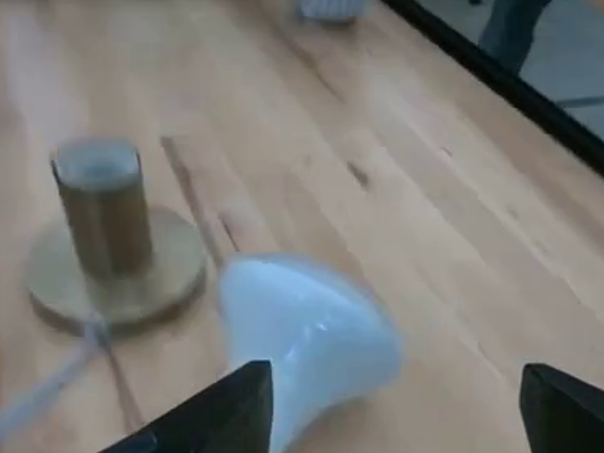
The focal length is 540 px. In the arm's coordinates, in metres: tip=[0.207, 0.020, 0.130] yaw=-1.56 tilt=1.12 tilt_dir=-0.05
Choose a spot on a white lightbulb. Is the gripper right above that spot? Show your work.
White lightbulb: at (305, 322)
Where the gripper would land: below the image
Error right in the image ≈ -0.020 m
Error up in the image ≈ 0.077 m
Image right, in the arm's axes = (cos(yaw), sin(yaw)) = (cos(-1.56), sin(-1.56)) = (0.011, -1.000)
Image up, in the arm's axes = (-sin(yaw), cos(yaw)) = (1.000, 0.011)
Move = error right * image right + error up * image up = -0.020 * (0.011, -1.000) + 0.077 * (1.000, 0.011) = (0.077, 0.021) m
Target = tip + move = (0.207, 0.020) + (0.077, 0.021) = (0.284, 0.041) m
Length of the move = sqrt(0.077^2 + 0.021^2) = 0.080 m
Lined up (within 0.02 m)? 0.080 >= 0.02, so no
